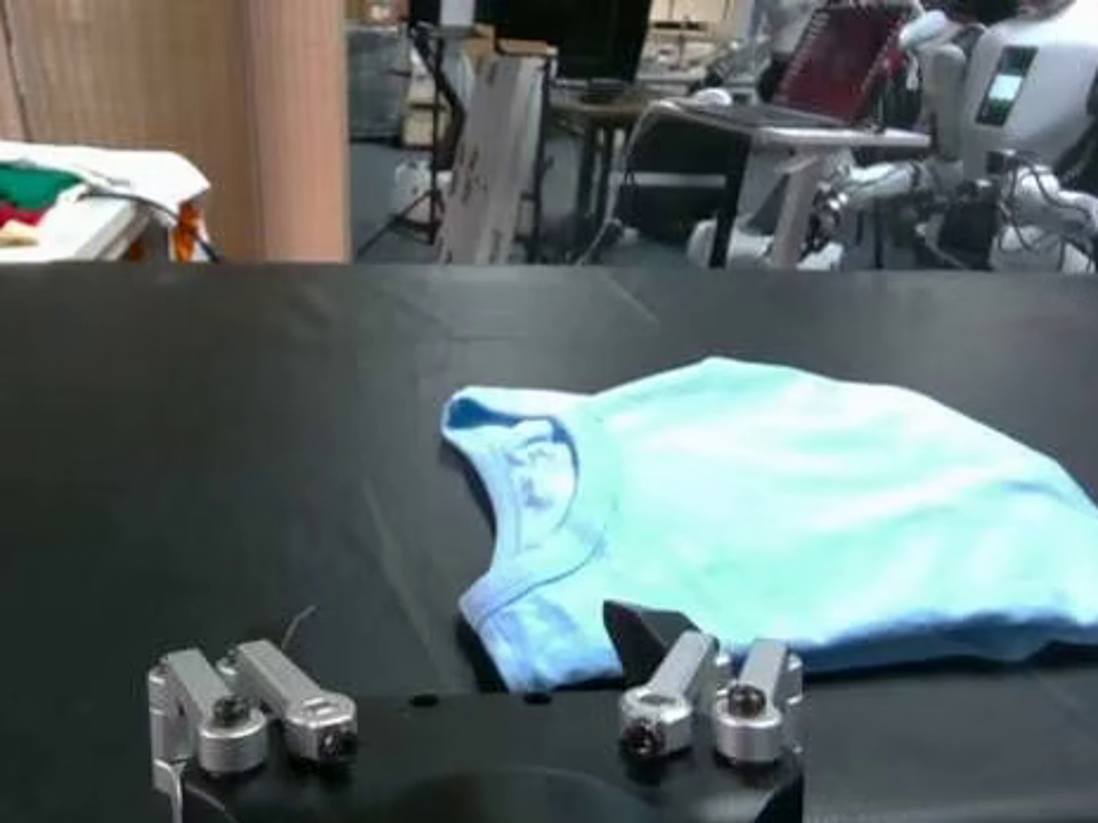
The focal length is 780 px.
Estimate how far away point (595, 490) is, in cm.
33.6
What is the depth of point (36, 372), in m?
0.498
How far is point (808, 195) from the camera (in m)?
1.781
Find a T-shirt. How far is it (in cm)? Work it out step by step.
Position in the image: (812, 512)
Endpoints: (492, 533), (1087, 495)
Apparent size = sqrt((1087 - 492)**2 + (533 - 495)**2) = 596 px
Real size ~ 27.5 cm
Distance = focal length * real size / apparent size = 780 * 27.5 / 596 = 36.0 cm
